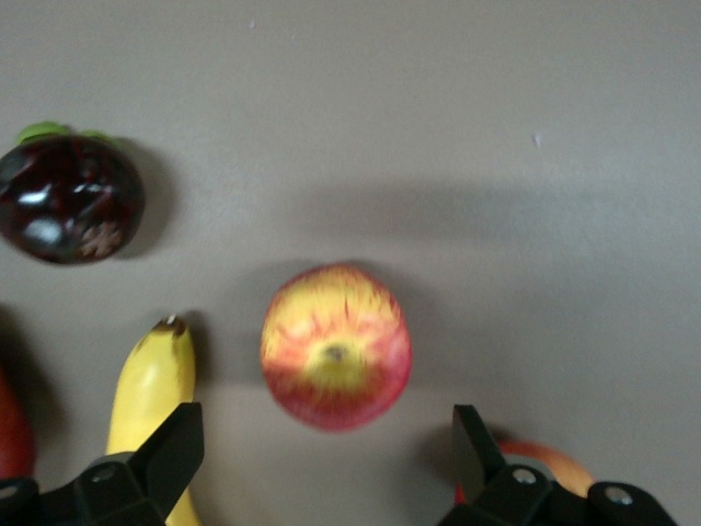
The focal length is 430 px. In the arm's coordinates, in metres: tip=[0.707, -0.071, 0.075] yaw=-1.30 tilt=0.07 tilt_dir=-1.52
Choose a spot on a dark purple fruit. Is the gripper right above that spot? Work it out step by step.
Dark purple fruit: at (67, 198)
Spot straight below the gripper: (327, 410)
Offset right in the picture ≈ -0.106 m
Offset up in the picture ≈ 0.092 m
Picture right, in the arm's axes = (cos(yaw), sin(yaw)) = (cos(-1.30), sin(-1.30)) = (0.267, -0.964)
Picture up, in the arm's axes = (-sin(yaw), cos(yaw)) = (0.964, 0.267)
Move = offset right × picture right + offset up × picture up = -0.106 × (0.267, -0.964) + 0.092 × (0.964, 0.267) = (0.060, 0.127) m
Target = tip + move = (0.707, -0.071) + (0.060, 0.127) = (0.767, 0.056) m
Distance to move = √(0.060² + 0.127²) = 0.140 m
Lined up (within 0.02 m)? 0.140 ≥ 0.02, so no
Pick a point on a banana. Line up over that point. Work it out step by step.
Banana: at (151, 387)
Spot straight below the gripper: (327, 410)
Offset right in the picture ≈ -0.085 m
Offset up in the picture ≈ 0.002 m
Picture right, in the arm's axes = (cos(yaw), sin(yaw)) = (cos(-1.30), sin(-1.30)) = (0.267, -0.964)
Picture up, in the arm's axes = (-sin(yaw), cos(yaw)) = (0.964, 0.267)
Move = offset right × picture right + offset up × picture up = -0.085 × (0.267, -0.964) + 0.002 × (0.964, 0.267) = (-0.021, 0.082) m
Target = tip + move = (0.707, -0.071) + (-0.021, 0.082) = (0.686, 0.011) m
Distance to move = √((-0.021)² + 0.082²) = 0.085 m
Lined up before the move (within 0.02 m)? 0.085 ≥ 0.02, so no
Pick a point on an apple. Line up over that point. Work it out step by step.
Apple: at (336, 359)
Spot straight below the gripper: (327, 410)
Offset right in the picture ≈ 0.005 m
Offset up in the picture ≈ 0.021 m
Picture right, in the arm's axes = (cos(yaw), sin(yaw)) = (cos(-1.30), sin(-1.30)) = (0.267, -0.964)
Picture up, in the arm's axes = (-sin(yaw), cos(yaw)) = (0.964, 0.267)
Move = offset right × picture right + offset up × picture up = 0.005 × (0.267, -0.964) + 0.021 × (0.964, 0.267) = (0.022, 0.001) m
Target = tip + move = (0.707, -0.071) + (0.022, 0.001) = (0.729, -0.070) m
Distance to move = √(0.022² + 0.001²) = 0.022 m
Lined up before the move (within 0.02 m)? 0.022 ≥ 0.02, so no
